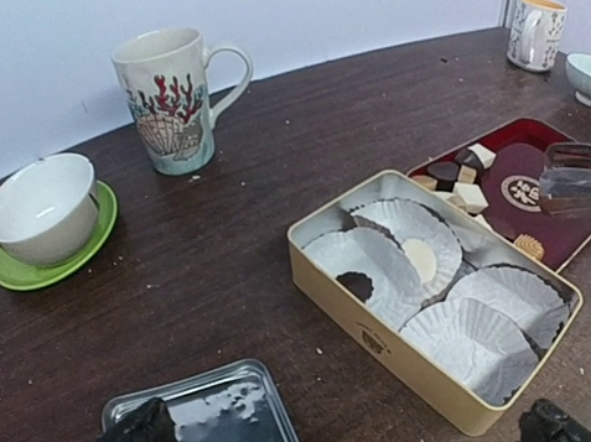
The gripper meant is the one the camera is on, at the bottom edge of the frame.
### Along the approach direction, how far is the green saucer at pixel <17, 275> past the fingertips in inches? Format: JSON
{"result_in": 7.2}

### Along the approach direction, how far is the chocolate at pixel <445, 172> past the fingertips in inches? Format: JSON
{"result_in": 12.3}

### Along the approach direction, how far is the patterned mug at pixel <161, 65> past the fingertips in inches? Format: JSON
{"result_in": 11.4}

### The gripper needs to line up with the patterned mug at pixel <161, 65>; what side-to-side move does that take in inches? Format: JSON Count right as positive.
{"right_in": -6.5}

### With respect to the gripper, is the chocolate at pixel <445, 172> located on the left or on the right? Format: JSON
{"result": "right"}

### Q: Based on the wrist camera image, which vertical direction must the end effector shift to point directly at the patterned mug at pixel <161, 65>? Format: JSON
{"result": "up"}

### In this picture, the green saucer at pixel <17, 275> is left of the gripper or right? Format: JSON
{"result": "left"}

